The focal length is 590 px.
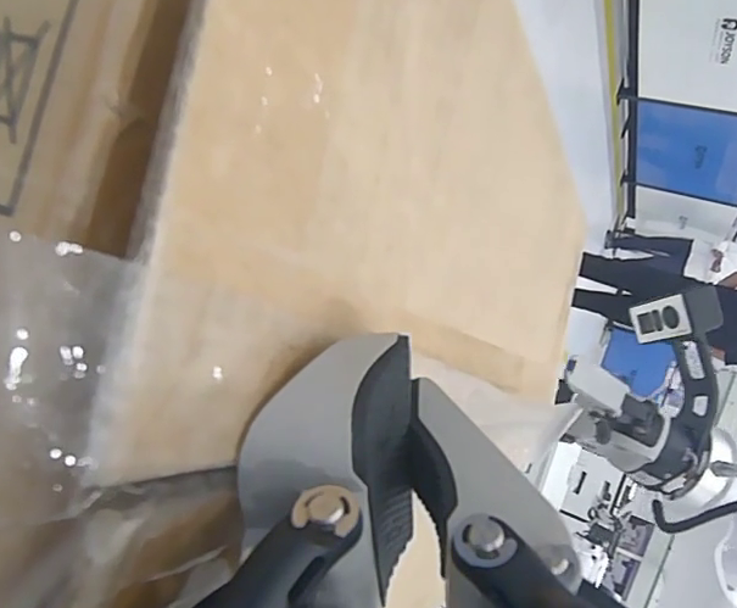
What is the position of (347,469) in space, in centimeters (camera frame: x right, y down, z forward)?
(-0.3, 2.6, 9.1)

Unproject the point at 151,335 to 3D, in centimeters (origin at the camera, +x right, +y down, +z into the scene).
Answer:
(-2.8, 0.4, 7.6)

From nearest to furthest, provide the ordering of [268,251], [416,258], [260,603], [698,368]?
1. [260,603]
2. [268,251]
3. [416,258]
4. [698,368]

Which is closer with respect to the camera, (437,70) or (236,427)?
(236,427)

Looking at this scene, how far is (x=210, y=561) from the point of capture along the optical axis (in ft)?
0.32

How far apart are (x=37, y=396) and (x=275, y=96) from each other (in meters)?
0.05

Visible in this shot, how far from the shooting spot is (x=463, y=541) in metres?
0.08

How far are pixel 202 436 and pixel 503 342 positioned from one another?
0.16 metres

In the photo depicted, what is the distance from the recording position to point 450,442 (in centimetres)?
10.9

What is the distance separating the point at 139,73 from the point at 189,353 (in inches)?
1.38

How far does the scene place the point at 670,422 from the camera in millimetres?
408

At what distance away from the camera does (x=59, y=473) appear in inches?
2.89

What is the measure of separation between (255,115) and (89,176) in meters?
0.03

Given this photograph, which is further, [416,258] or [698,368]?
[698,368]

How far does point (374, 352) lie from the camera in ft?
0.36

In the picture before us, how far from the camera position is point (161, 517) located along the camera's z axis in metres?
0.08

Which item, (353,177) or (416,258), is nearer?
(353,177)

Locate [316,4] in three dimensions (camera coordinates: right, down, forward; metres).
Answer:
(-0.008, -0.044, 0.092)

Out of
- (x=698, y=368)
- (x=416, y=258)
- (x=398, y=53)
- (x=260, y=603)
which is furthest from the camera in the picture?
(x=698, y=368)

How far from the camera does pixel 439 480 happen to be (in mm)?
105

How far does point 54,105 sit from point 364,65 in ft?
0.17

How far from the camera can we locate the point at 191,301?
8.1 centimetres

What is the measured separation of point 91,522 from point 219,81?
6.0cm
